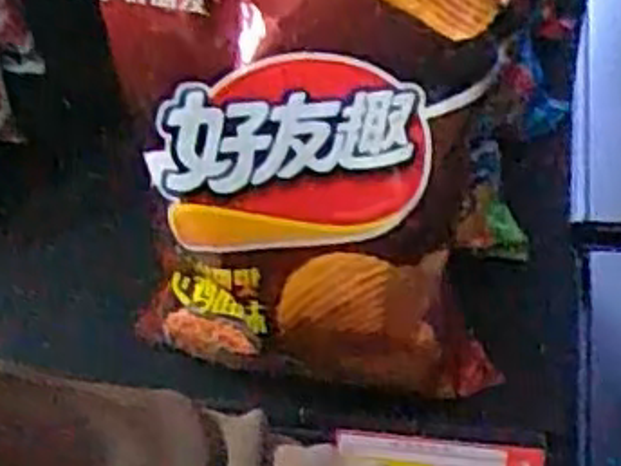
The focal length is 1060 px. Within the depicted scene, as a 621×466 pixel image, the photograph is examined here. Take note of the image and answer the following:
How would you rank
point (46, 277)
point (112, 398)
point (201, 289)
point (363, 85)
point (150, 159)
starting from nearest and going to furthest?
point (112, 398) < point (363, 85) < point (150, 159) < point (201, 289) < point (46, 277)

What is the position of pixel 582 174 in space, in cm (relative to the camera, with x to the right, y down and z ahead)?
(24.6, -5.3, 94.3)

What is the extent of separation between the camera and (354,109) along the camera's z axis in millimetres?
375

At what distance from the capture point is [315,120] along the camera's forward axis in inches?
14.98

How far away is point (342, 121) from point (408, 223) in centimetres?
4.6

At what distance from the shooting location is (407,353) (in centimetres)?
43.6

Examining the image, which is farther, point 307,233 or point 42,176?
point 42,176

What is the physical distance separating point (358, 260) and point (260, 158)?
0.05 meters

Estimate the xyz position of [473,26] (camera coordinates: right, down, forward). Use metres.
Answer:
(0.057, -0.072, 0.365)

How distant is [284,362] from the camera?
453 mm

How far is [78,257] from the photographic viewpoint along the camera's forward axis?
0.58m

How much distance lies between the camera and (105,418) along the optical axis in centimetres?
30.4

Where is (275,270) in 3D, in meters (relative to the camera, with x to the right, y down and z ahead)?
(-0.014, 0.015, 0.418)

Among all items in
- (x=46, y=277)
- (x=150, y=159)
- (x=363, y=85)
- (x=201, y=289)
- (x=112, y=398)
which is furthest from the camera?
(x=46, y=277)

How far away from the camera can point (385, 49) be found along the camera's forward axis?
371 millimetres

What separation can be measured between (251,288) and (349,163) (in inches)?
2.80

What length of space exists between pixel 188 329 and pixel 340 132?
5.01 inches

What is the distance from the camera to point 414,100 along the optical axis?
1.219 ft

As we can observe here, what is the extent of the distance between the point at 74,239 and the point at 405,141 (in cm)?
26.3

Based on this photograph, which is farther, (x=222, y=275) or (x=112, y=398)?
(x=222, y=275)

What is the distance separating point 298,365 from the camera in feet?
1.50

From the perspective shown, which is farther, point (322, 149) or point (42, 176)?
point (42, 176)

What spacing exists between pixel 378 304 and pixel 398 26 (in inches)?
4.40
